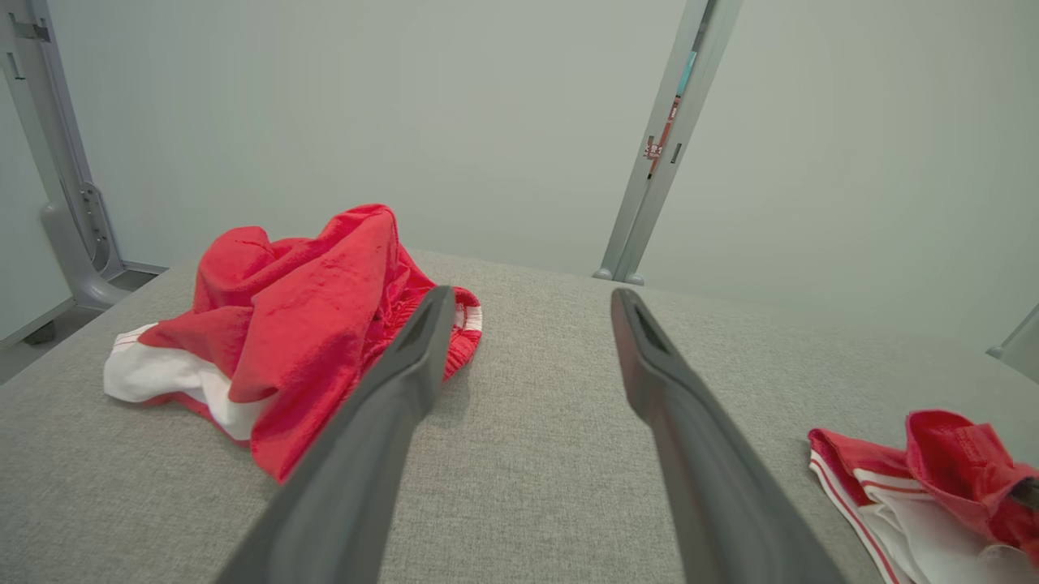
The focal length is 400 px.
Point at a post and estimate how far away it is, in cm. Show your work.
Location: (648, 195)
Endpoints: (643, 130), (687, 145)
Span in the image = sqrt((687 - 643)**2 + (145 - 130)**2) = 46 px
Real span ~ 8.0 cm
Depth = focal length * real span / span in the image = 400 * 8.0 / 46 = 69.6 cm
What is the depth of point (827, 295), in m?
0.82
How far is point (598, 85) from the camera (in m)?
0.62
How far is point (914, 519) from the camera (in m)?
0.22
